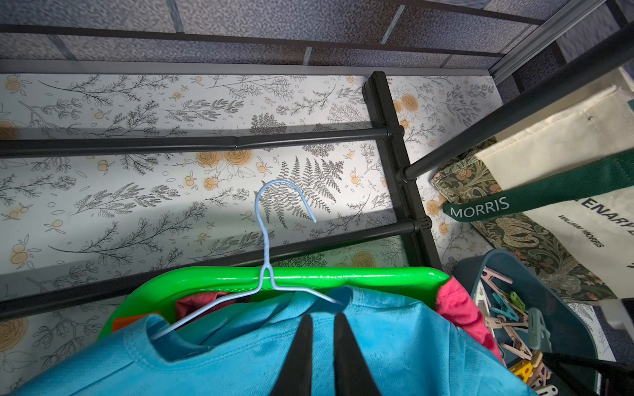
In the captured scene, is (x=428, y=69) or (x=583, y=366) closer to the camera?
(x=583, y=366)

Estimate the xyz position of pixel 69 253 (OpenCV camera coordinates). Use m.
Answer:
(-0.283, 0.060, 0.251)

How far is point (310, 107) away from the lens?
394mm

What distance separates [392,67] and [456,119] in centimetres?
17.9

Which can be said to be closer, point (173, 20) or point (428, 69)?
point (173, 20)

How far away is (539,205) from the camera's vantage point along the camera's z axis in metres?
0.313

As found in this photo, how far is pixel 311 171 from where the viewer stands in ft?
1.191

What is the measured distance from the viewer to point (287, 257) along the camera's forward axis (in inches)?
11.28

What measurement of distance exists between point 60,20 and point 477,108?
0.741m

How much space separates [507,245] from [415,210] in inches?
8.96

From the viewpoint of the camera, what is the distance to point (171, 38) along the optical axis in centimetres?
33.4

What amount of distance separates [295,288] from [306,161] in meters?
0.201

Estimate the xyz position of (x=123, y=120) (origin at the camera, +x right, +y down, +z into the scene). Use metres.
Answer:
(-0.267, -0.096, 0.302)

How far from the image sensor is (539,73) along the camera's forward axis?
553 mm

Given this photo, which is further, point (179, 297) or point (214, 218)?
point (214, 218)

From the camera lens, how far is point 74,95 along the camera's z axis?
293mm

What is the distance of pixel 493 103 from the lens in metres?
0.551

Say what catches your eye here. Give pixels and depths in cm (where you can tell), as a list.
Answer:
- blue t-shirt [239,360]: 18.4 cm
- dark green strap [480,207]: 37.9 cm
- pale blue wire hanger [265,238]
